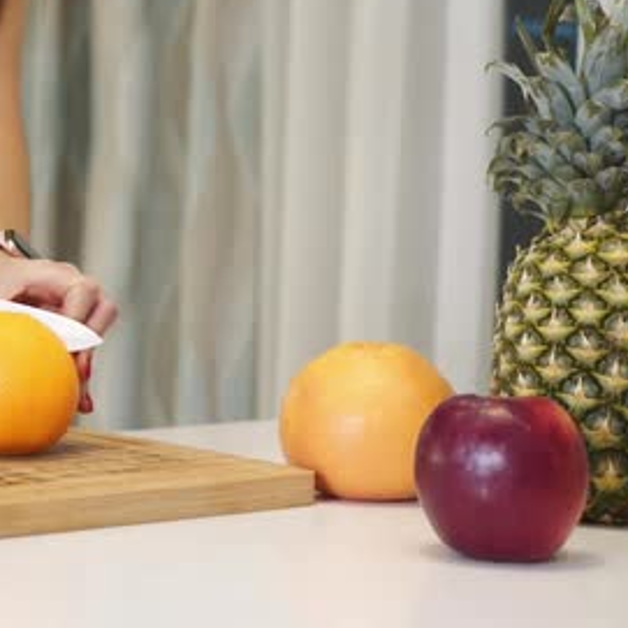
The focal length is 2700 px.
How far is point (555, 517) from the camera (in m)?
1.253
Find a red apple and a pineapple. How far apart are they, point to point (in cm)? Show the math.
Red apple: at (501, 476), depth ≈ 124.7 cm
Pineapple: at (596, 237), depth ≈ 136.6 cm
Offset in the image plane ≈ 12.8 cm
Depth offset = 136.6 − 124.7 = 11.9 cm
Straight-line distance = √(offset in the image plane² + depth offset²) = √(12.8² + 11.9²) = 17.5 cm
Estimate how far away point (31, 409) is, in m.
1.425
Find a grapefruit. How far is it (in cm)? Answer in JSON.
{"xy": [360, 418], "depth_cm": 141.5}
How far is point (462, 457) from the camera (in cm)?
125.5
